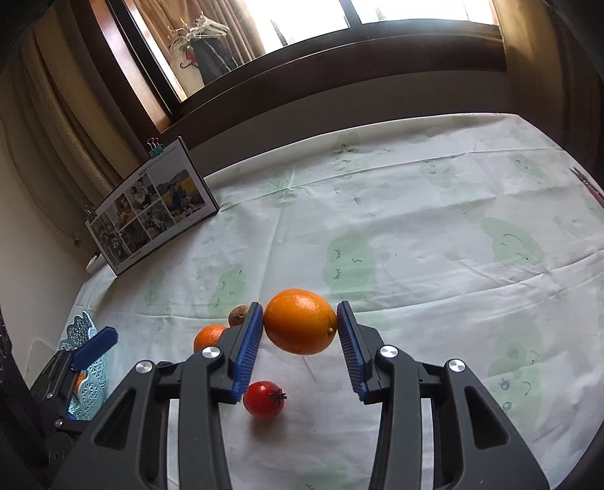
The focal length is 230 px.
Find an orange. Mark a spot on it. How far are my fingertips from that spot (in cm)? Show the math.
Where the fingertips would meet: at (301, 312), depth ~ 12.9 cm
Orange: at (301, 322), depth ~ 10.9 cm
Ahead = object depth - fingertip depth = 10.9 - 12.9 = -2.0 cm
Right of the fingertips ~ -0.1 cm
Down from the fingertips ~ -0.1 cm
Total distance = sqrt(ahead**2 + right**2 + down**2) = sqrt((-2.0)**2 + (-0.1)**2 + (-0.1)**2) = 2.0 cm
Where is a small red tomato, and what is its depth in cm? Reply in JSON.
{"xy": [263, 398], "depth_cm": 12.2}
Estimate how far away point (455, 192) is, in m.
0.196
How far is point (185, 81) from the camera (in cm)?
119.8
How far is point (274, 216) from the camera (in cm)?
28.5
